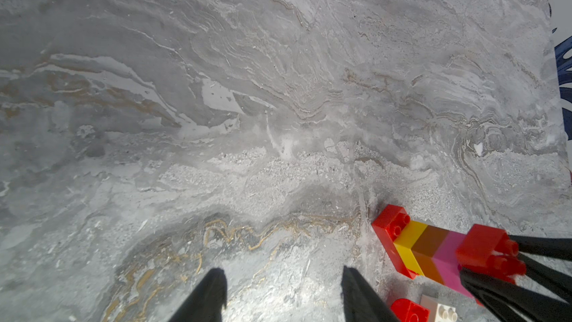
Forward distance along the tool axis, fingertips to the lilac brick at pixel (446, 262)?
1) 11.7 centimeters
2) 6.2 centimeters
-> 2
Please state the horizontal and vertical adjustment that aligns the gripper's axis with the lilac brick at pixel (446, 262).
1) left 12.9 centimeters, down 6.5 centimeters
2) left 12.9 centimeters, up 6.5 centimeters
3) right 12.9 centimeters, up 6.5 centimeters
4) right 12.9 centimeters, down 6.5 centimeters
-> 4
